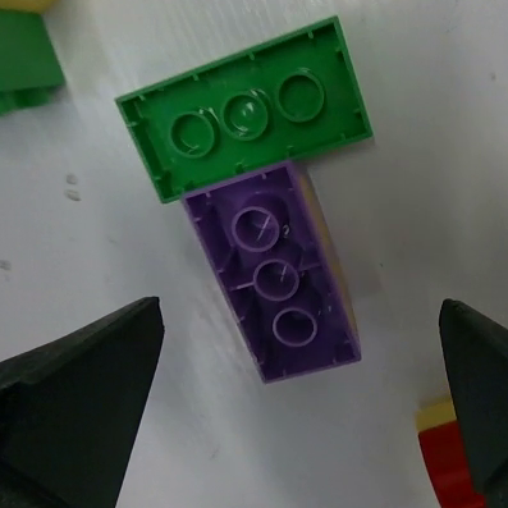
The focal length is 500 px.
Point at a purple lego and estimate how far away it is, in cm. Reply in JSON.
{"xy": [269, 250], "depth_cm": 14.2}
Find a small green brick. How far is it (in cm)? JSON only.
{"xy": [265, 105], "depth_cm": 13.4}
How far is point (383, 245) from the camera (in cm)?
15.8
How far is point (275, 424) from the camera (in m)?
0.189
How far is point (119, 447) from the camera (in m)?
0.119
